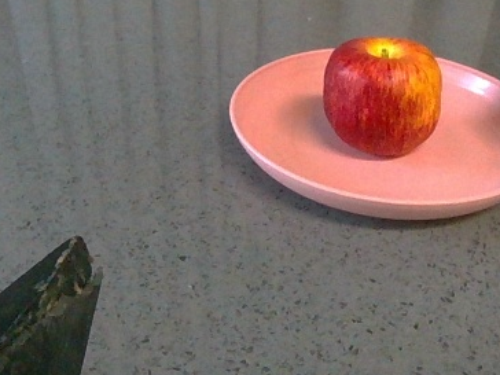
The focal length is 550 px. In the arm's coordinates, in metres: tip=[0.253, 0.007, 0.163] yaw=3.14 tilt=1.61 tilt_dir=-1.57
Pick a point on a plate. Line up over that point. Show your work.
Plate: pixel (290, 135)
Where the gripper would land: below the picture
Gap right in the picture ~ 0.012 m
Gap up in the picture ~ 0.229 m
Picture right, in the arm's axes = (cos(yaw), sin(yaw)) = (cos(3.14), sin(3.14)) = (-1.000, 0.002)
Picture up, in the arm's axes = (-sin(yaw), cos(yaw)) = (-0.002, -1.000)
Move = gap right * picture right + gap up * picture up = 0.012 * (-1.000, 0.002) + 0.229 * (-0.002, -1.000) = (-0.012, -0.229) m
Goal = tip + move = (0.253, 0.007) + (-0.012, -0.229) = (0.241, -0.222) m
Distance to move = sqrt((-0.012)**2 + (-0.229)**2) = 0.229 m
Lined up before the move (within 0.02 m)? 0.229 >= 0.02, so no
